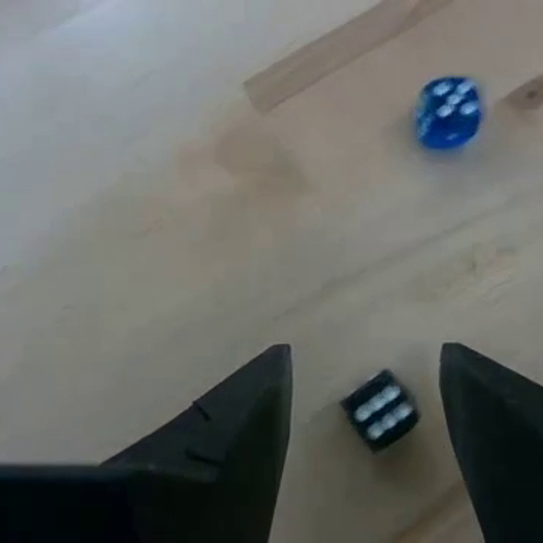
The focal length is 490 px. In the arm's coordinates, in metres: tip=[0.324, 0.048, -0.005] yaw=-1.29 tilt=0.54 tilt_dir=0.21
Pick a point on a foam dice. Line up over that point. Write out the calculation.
Foam dice: at (379, 404)
Where the gripper would land: (364, 362)
Gap right in the image ≈ 0.003 m
Gap up in the image ≈ -0.009 m
Image right, in the arm's axes = (cos(yaw), sin(yaw)) = (cos(-1.29), sin(-1.29)) = (0.277, -0.961)
Image up, in the arm's axes = (-sin(yaw), cos(yaw)) = (0.961, 0.277)
Move = gap right × image right + gap up × image up = 0.003 × (0.277, -0.961) + (-0.009) × (0.961, 0.277) = (-0.008, -0.005) m
Goal = tip + move = (0.324, 0.048) + (-0.008, -0.005) = (0.316, 0.043) m
Distance to move = √((-0.008)² + (-0.005)²) = 0.009 m
Lined up before moving (within 0.02 m)? 0.009 < 0.02, so yes
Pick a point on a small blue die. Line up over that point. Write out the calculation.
Small blue die: at (450, 112)
Where the gripper would land: (364, 362)
Gap right in the image ≈ 0.022 m
Gap up in the image ≈ 0.060 m
Image right, in the arm's axes = (cos(yaw), sin(yaw)) = (cos(-1.29), sin(-1.29)) = (0.277, -0.961)
Image up, in the arm's axes = (-sin(yaw), cos(yaw)) = (0.961, 0.277)
Move = gap right × image right + gap up × image up = 0.022 × (0.277, -0.961) + 0.060 × (0.961, 0.277) = (0.064, -0.005) m
Goal = tip + move = (0.324, 0.048) + (0.064, -0.005) = (0.388, 0.043) m
Distance to move = √(0.064² + (-0.005)²) = 0.064 m
Lined up before moving (within 0.02 m)? 0.064 ≥ 0.02, so no
